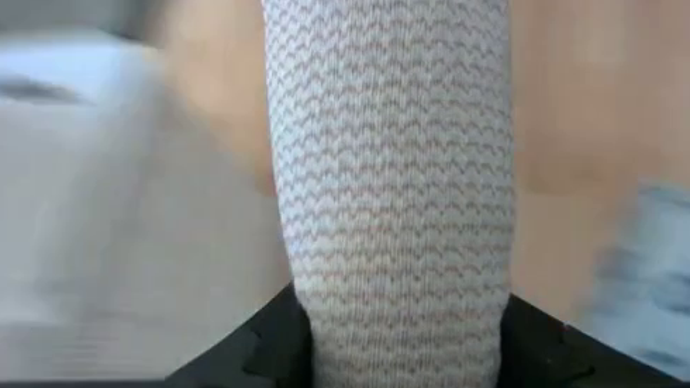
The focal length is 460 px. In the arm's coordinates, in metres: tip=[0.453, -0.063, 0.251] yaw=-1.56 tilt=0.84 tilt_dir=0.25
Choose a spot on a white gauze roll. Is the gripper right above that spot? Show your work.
White gauze roll: pixel (385, 173)
Going straight down, the gripper lands at: (391, 286)
Error right in the image ≈ 0.008 m
Error up in the image ≈ 0.005 m
Image right, in the arm's axes = (cos(yaw), sin(yaw)) = (cos(-1.56), sin(-1.56)) = (0.011, -1.000)
Image up, in the arm's axes = (-sin(yaw), cos(yaw)) = (1.000, 0.011)
Move = error right × image right + error up × image up = 0.008 × (0.011, -1.000) + 0.005 × (1.000, 0.011) = (0.005, -0.008) m
Target = tip + move = (0.453, -0.063) + (0.005, -0.008) = (0.458, -0.071) m
Length of the move = √(0.005² + (-0.008)²) = 0.009 m
Lined up (within 0.02 m)? 0.009 < 0.02, so yes
